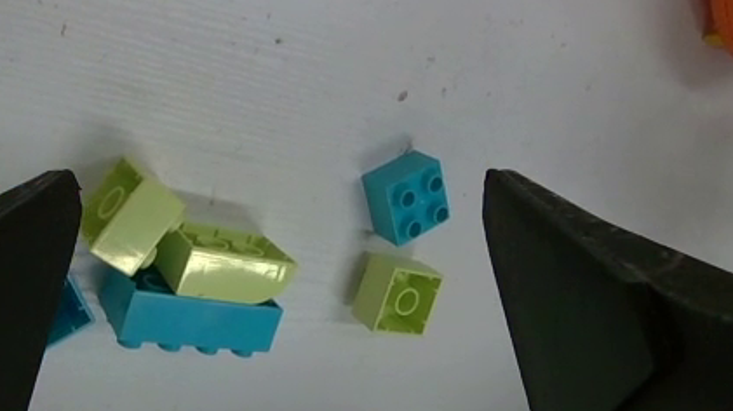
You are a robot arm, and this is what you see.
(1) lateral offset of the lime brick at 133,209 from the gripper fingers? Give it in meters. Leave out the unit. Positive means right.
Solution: -0.052
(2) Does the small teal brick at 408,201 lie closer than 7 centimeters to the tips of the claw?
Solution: nope
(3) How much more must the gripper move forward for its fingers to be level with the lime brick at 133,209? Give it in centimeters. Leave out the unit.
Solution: 3.9
